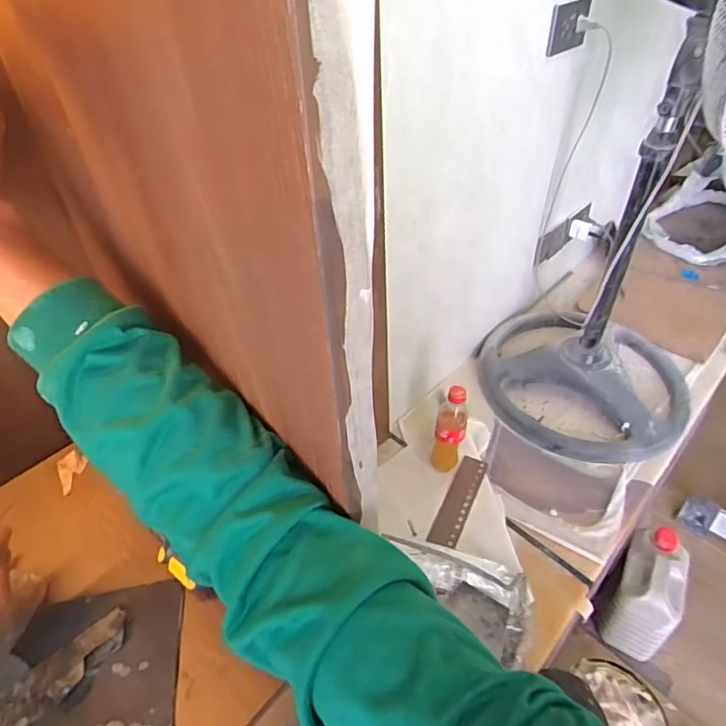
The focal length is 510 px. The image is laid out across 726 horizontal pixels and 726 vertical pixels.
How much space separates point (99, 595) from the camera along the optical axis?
426mm

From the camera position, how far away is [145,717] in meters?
0.367

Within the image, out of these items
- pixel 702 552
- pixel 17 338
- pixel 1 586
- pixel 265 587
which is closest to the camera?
pixel 265 587

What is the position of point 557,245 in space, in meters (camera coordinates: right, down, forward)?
(0.480, -0.292, 1.244)

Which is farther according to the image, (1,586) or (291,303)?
(1,586)

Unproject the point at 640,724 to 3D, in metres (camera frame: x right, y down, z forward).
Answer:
(0.434, 0.560, 0.865)

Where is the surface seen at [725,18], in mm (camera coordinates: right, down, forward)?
(378, -359, 504)

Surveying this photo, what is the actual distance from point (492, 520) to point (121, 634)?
0.617 m

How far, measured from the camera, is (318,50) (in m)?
0.134

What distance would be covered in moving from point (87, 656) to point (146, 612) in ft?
0.147

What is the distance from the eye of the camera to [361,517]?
0.302 meters

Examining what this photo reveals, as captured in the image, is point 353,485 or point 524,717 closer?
point 524,717

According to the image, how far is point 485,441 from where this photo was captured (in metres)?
0.989

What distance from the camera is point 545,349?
43.93 inches

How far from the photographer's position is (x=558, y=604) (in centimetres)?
80.3

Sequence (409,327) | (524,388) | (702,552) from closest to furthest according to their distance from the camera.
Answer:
1. (409,327)
2. (524,388)
3. (702,552)

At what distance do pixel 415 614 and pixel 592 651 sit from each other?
1077mm

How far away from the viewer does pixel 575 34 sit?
2.828 ft

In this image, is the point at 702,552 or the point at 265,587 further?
the point at 702,552

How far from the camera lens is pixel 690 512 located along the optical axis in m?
1.294

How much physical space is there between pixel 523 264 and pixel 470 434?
43.0 cm

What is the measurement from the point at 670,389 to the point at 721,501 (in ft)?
2.032

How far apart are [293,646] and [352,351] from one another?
0.141 metres
